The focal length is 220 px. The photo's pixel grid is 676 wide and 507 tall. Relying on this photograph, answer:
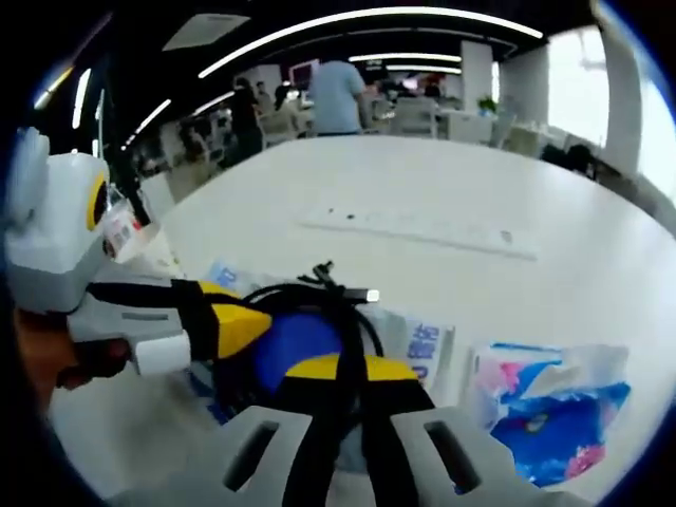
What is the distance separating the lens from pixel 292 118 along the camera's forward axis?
2.25m

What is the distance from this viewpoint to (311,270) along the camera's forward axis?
0.698 feet

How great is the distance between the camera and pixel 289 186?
392 mm

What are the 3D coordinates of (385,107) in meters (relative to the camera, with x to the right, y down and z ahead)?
(0.380, -1.562, 1.932)

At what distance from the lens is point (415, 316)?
0.16m

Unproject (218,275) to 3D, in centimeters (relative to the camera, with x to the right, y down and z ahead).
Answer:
(-12.2, 1.7, 18.4)

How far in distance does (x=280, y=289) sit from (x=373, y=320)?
71 millimetres

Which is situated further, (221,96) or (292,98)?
(221,96)

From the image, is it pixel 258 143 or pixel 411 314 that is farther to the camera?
pixel 258 143

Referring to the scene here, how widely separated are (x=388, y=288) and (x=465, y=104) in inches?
217.49

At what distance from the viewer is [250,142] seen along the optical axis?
2675 millimetres

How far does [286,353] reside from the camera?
131 millimetres

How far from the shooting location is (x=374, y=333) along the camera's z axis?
0.451 ft

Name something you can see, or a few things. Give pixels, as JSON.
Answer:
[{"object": "bottle", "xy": [121, 227]}, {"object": "tissue pack", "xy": [549, 407]}]

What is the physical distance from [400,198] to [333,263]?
0.521 feet

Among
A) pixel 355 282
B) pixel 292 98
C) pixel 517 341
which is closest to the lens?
pixel 517 341

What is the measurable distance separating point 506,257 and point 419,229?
10.5 centimetres

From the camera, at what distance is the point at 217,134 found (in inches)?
115.25
